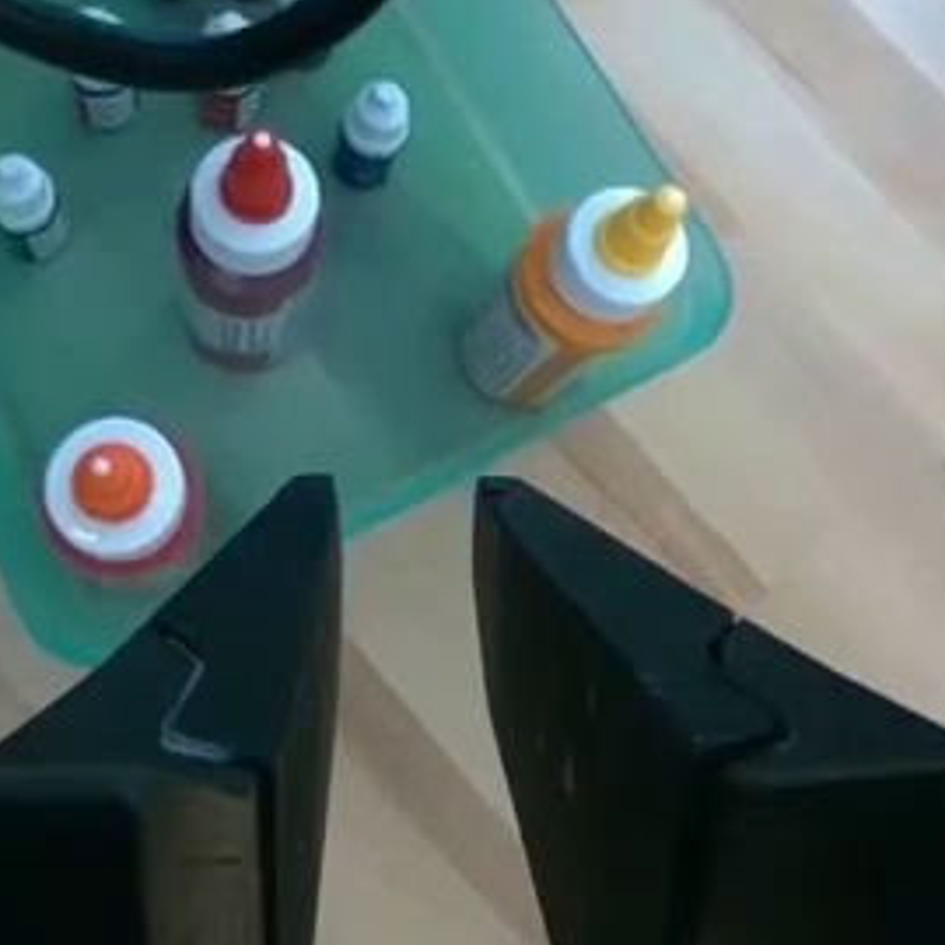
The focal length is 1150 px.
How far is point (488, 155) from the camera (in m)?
0.352
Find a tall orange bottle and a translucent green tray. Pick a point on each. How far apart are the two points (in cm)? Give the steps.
Tall orange bottle: at (600, 260), depth ≈ 24.1 cm
Translucent green tray: at (12, 330), depth ≈ 32.5 cm
Difference in the image plane ≈ 14.7 cm
Depth difference = 32.5 − 24.1 = 8.4 cm
Total distance = √(difference in the image plane² + depth difference²) = √(14.7² + 8.4²) = 16.9 cm
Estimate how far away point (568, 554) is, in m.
0.090
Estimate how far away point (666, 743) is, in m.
0.067
